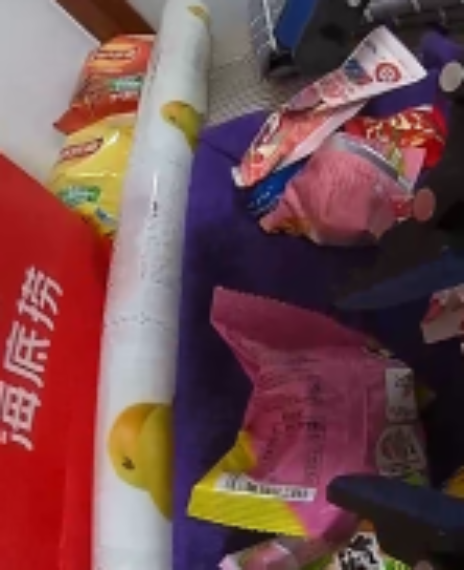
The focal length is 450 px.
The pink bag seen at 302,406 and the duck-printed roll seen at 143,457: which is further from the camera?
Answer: The duck-printed roll.
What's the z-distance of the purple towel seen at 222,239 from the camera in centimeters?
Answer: 27.9 cm.
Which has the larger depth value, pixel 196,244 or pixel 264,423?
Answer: Pixel 196,244.
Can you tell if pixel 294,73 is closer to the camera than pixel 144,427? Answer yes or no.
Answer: No.
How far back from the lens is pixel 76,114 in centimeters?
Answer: 45.8 cm.
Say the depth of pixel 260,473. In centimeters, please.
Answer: 15.0 cm.
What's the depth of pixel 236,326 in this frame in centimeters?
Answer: 19.0 cm.
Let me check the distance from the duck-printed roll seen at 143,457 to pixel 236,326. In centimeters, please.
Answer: 7.1 cm.
